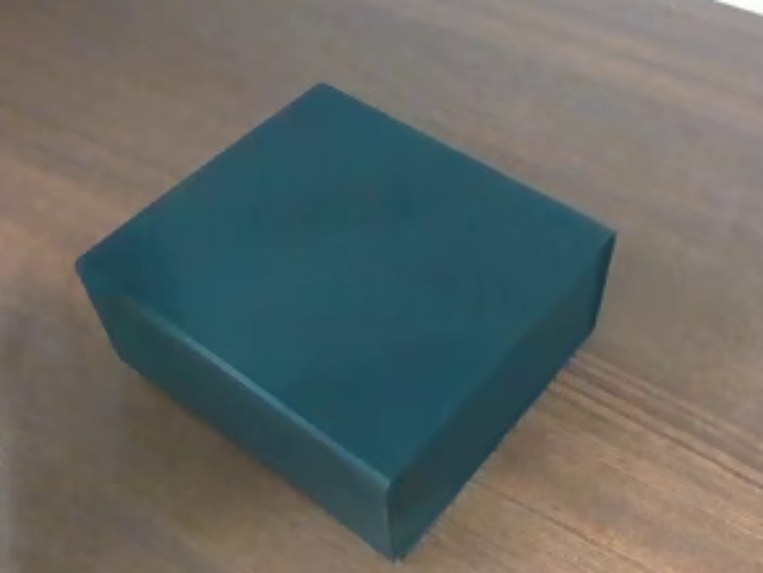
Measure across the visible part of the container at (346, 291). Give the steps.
Actual size ≈ 21.6 cm
Opposite edges: (198, 170), (523, 412)
Apparent size = sqrt((523 - 198)^2 + (412 - 170)^2) = 405 px
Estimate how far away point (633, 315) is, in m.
0.510
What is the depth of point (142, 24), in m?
0.679
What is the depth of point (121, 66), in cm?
64.7
